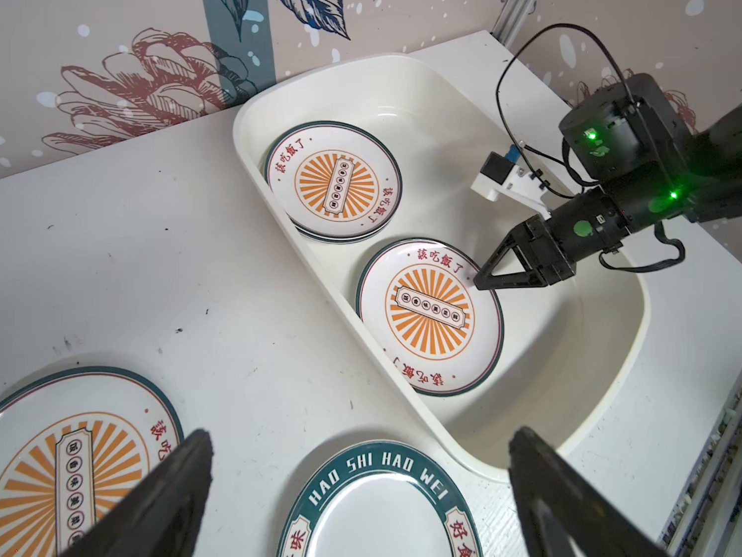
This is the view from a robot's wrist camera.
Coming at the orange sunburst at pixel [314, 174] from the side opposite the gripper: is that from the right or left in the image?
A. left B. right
A.
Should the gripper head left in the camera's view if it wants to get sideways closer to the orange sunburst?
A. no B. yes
B.
